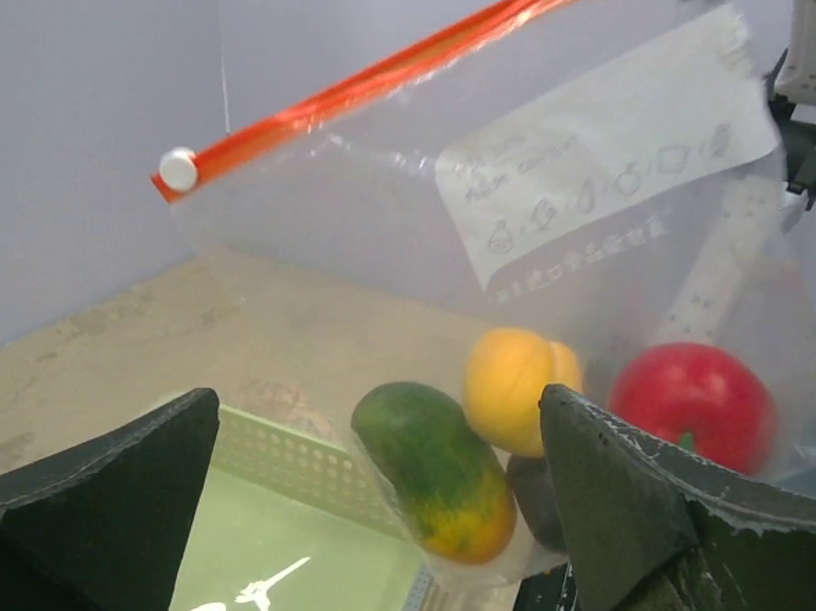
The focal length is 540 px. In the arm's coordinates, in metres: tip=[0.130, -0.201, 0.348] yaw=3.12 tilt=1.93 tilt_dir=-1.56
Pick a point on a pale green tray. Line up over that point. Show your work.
Pale green tray: pixel (286, 498)
Where the gripper would land: below the picture
Gap right in the picture ≈ -0.080 m
Gap up in the picture ≈ 0.262 m
Picture right, in the arm's axes = (cos(yaw), sin(yaw)) = (cos(3.12), sin(3.12)) = (-1.000, 0.022)
Picture up, in the arm's axes = (-sin(yaw), cos(yaw)) = (-0.022, -1.000)
Move = gap right × picture right + gap up × picture up = -0.080 × (-1.000, 0.022) + 0.262 × (-0.022, -1.000) = (0.074, -0.264) m
New position = tip + move = (0.130, -0.201) + (0.074, -0.264) = (0.204, -0.465) m
Length of the move = √(0.074² + (-0.264)²) = 0.274 m
Lined up to begin with (within 0.02 m)? 0.274 ≥ 0.02, so no
